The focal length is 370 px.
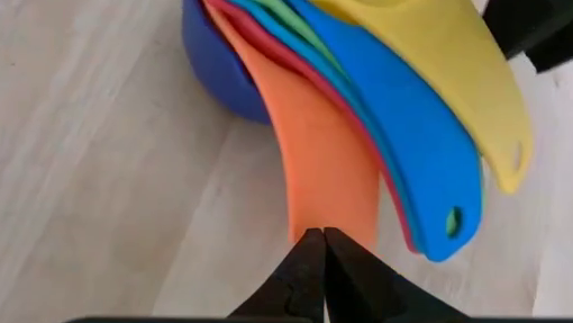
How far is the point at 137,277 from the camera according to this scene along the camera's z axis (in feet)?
0.446

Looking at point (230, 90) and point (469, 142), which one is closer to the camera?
point (469, 142)

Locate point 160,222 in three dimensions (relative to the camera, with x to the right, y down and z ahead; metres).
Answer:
(-0.050, 0.024, 0.143)

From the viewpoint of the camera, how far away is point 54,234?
0.130 m

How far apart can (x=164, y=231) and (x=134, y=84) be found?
61 mm

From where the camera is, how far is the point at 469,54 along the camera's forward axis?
0.369 feet

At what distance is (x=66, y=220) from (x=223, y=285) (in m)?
0.064

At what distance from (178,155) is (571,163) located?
0.772ft

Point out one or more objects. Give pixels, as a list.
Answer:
- blue bowl [219, 65]

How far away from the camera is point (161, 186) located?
0.146m

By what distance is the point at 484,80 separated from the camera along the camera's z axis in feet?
0.376

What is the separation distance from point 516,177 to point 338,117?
2.52 inches

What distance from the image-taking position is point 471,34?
0.371 feet

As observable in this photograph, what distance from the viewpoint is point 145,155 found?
0.480ft

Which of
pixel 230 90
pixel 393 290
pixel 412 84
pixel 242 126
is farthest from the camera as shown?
pixel 242 126

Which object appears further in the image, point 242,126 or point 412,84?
point 242,126

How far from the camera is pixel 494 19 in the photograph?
131 millimetres

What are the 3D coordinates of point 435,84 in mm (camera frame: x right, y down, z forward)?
(43, -22, 108)
